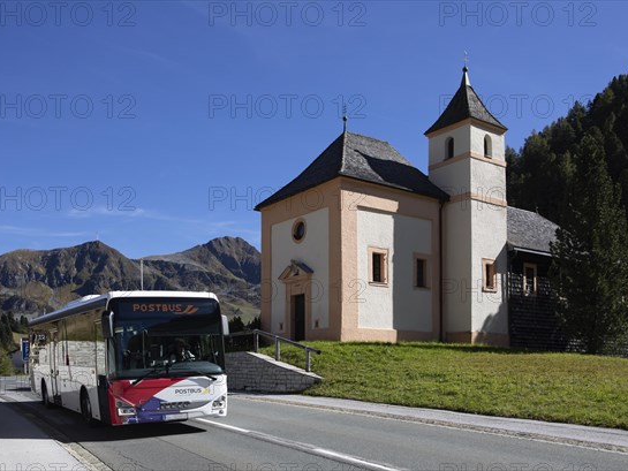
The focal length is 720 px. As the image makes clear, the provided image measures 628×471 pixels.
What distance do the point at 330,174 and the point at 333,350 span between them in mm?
9187

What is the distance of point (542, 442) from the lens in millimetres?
11518

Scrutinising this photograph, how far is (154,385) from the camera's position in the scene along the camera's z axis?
40.3ft

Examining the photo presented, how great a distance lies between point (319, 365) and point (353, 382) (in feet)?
9.72

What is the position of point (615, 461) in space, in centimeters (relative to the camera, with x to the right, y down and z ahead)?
(413, 309, 986)

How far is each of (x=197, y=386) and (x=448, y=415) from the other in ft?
19.9

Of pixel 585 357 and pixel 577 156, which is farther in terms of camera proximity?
pixel 577 156

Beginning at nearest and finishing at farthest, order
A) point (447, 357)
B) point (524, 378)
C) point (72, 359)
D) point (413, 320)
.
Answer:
point (72, 359), point (524, 378), point (447, 357), point (413, 320)

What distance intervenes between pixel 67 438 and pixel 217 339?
313cm

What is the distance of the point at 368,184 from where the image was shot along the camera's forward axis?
3301cm

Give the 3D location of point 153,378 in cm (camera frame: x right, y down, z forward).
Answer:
(-272, 242, 1230)

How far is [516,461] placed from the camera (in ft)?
31.8

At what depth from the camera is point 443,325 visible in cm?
3516

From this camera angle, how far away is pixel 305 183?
34.6m

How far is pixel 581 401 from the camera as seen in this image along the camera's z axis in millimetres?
16126

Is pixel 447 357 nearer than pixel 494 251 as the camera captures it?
Yes

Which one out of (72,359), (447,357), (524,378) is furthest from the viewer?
(447,357)

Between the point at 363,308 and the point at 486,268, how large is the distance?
7.68 m

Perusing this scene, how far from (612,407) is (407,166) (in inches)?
931

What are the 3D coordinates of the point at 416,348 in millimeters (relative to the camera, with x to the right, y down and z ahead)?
(4204, 4629, 29614)

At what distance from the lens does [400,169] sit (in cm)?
3649

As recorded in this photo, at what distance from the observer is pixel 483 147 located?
35946mm

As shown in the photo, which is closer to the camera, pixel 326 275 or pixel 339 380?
pixel 339 380
